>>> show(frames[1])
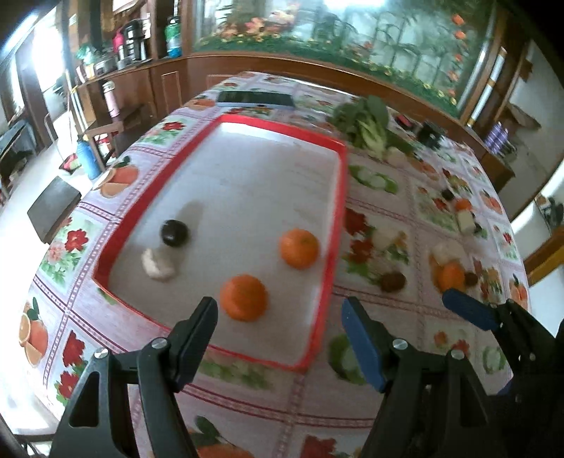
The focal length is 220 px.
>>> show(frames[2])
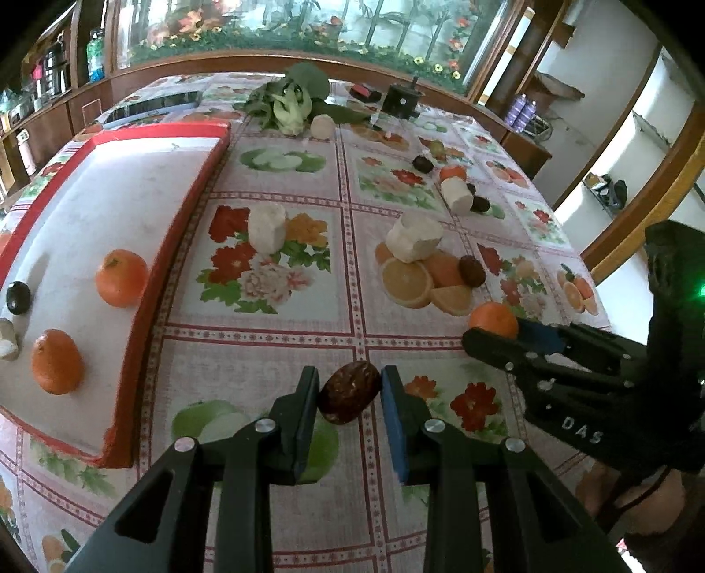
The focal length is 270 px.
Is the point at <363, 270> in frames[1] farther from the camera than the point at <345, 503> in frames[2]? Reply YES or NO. YES
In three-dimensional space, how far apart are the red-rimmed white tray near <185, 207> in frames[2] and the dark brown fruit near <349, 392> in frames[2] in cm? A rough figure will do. roughly 15 cm
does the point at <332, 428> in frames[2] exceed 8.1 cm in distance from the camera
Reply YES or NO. YES
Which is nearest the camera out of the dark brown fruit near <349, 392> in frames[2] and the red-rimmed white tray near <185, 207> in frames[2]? the dark brown fruit
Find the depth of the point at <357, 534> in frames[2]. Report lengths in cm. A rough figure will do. roughly 10 cm
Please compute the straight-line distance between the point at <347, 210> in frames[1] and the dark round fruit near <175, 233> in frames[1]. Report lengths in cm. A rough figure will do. roughly 19 cm
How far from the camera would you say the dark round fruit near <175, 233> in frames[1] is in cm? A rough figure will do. roughly 18 cm
